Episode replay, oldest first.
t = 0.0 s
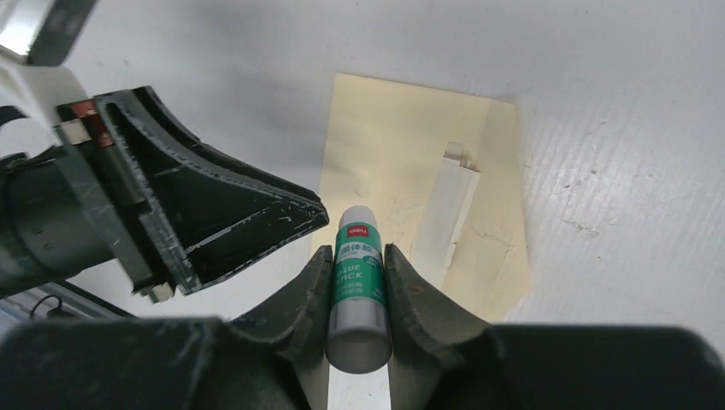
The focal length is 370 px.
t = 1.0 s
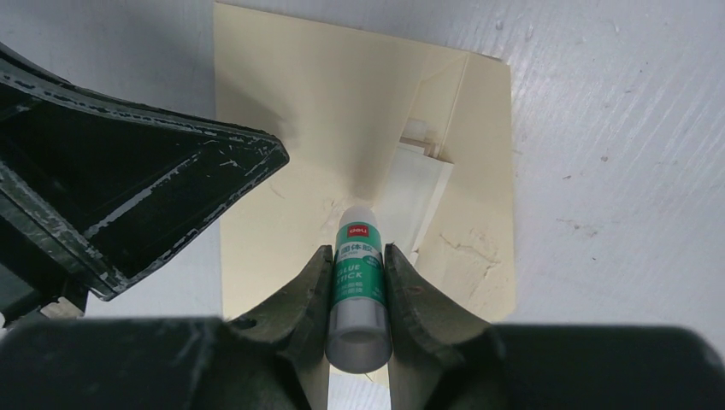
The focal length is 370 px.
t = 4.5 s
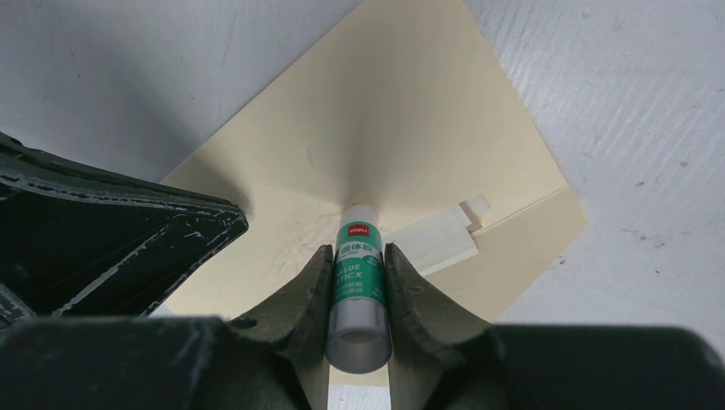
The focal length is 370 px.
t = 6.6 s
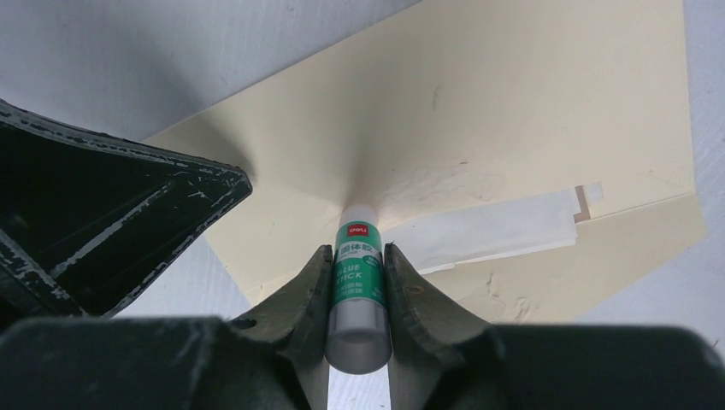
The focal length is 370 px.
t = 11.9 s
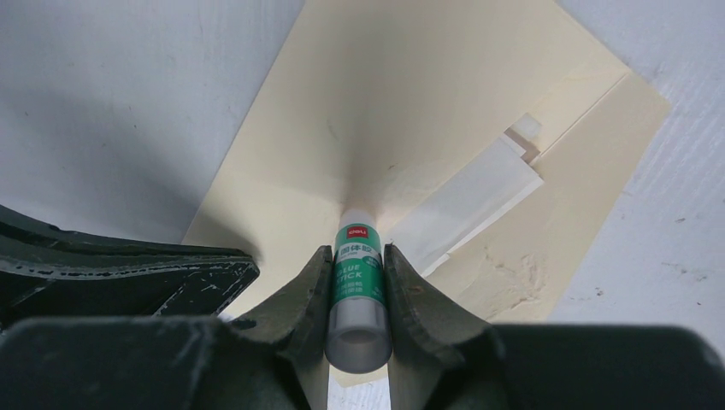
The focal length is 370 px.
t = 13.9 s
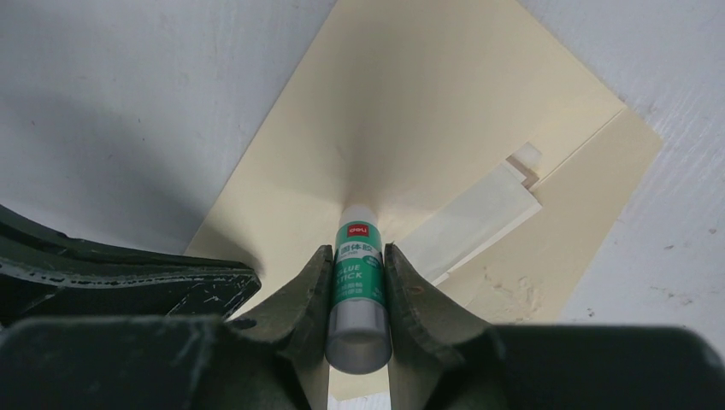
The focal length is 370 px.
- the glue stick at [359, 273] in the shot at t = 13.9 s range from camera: 0.124 m
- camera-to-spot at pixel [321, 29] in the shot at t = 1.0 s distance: 0.155 m
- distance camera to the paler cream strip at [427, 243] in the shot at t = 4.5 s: 0.179 m
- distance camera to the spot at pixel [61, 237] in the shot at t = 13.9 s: 0.136 m
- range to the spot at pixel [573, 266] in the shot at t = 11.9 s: 0.173 m
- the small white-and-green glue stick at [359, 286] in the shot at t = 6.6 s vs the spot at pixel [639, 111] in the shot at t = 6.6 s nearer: the small white-and-green glue stick at [359, 286] in the shot at t = 6.6 s
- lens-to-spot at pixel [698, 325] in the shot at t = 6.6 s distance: 0.177 m
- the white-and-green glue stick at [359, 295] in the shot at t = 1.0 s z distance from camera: 0.113 m
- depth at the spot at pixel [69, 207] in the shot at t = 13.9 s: 0.196 m
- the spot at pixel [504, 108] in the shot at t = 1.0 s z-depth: 0.161 m
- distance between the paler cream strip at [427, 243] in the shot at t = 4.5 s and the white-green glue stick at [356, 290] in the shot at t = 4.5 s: 0.072 m
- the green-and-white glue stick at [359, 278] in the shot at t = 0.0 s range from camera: 0.122 m
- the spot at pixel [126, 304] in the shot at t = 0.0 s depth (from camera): 0.416 m
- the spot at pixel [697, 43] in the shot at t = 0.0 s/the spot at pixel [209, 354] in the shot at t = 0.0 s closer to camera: the spot at pixel [209, 354] in the shot at t = 0.0 s
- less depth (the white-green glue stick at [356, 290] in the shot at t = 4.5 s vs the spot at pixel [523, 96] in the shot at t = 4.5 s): the white-green glue stick at [356, 290] in the shot at t = 4.5 s
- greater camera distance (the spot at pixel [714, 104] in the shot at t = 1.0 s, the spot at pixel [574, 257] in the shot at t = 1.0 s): the spot at pixel [574, 257] in the shot at t = 1.0 s
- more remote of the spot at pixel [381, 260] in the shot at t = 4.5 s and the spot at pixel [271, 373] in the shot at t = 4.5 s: the spot at pixel [381, 260] in the shot at t = 4.5 s
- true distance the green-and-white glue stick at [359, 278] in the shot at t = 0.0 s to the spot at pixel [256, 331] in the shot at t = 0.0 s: 0.060 m
